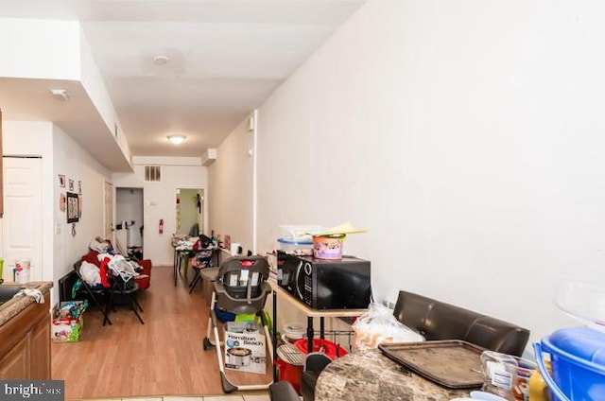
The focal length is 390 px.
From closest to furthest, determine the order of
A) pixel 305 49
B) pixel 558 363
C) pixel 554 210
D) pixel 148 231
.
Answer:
pixel 558 363 < pixel 554 210 < pixel 305 49 < pixel 148 231

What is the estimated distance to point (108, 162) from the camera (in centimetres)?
754

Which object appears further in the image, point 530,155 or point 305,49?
point 305,49

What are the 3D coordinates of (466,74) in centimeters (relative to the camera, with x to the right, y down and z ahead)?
(65, -50, 157)

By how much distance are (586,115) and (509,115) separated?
0.88 feet

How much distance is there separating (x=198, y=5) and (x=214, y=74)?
4.15 feet

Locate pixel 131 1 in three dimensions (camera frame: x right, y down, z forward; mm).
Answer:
(-1009, -1176, 2322)

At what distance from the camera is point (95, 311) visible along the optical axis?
17.5 ft

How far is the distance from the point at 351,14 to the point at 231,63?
1.27m

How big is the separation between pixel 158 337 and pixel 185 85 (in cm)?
271

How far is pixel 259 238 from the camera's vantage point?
4.90m

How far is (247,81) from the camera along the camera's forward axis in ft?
12.8

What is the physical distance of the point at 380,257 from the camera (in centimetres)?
220

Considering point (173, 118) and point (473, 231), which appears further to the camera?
point (173, 118)

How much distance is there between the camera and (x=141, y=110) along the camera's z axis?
5016 mm

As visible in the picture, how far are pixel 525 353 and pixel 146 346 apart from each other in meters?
3.69

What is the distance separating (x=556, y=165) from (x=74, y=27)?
2.94m

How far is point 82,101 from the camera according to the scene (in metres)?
3.33

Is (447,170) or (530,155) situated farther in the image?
(447,170)

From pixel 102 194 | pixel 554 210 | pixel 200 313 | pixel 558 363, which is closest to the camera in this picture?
pixel 558 363

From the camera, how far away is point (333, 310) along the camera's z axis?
2.00m

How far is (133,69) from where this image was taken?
11.4ft

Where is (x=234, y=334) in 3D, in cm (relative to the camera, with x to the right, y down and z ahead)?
(-57, 113, 333)
